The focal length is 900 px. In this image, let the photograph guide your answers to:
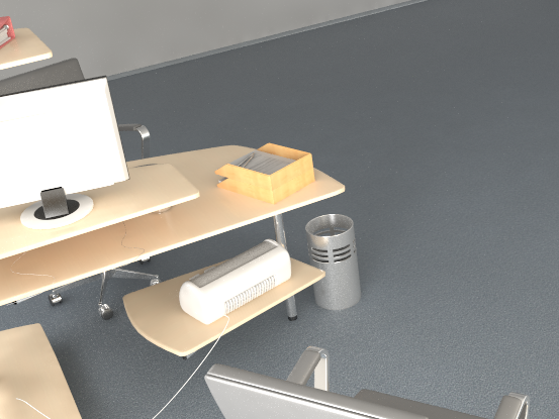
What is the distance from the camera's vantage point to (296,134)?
5.85m

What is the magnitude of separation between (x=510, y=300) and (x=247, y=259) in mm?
1162

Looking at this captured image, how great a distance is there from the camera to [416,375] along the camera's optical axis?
11.3ft

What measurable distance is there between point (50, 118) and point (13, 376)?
118cm

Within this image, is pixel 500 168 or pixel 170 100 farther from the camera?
pixel 170 100

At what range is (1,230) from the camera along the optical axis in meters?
3.01

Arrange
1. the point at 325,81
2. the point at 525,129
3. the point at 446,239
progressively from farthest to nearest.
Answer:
the point at 325,81 > the point at 525,129 > the point at 446,239

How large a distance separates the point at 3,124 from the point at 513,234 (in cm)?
248

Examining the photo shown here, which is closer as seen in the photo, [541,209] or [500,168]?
[541,209]

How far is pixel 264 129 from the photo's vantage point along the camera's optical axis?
6006 millimetres

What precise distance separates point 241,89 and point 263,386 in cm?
520

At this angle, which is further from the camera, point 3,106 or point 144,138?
point 144,138

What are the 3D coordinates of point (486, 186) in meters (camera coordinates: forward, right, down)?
(4.81, 1.12, -0.13)

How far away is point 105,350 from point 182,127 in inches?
104

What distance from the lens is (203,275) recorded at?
137 inches

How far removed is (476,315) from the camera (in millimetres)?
3739

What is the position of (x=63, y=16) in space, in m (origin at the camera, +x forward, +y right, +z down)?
(7.19, -1.72, -1.54)

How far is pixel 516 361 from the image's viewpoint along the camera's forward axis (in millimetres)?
3427

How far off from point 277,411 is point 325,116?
14.4 feet

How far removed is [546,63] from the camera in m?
6.46

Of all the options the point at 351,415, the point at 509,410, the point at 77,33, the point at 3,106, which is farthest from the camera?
the point at 77,33

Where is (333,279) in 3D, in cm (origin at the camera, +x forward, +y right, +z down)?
(385, 23, 30)

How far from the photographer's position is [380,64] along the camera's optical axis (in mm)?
6946
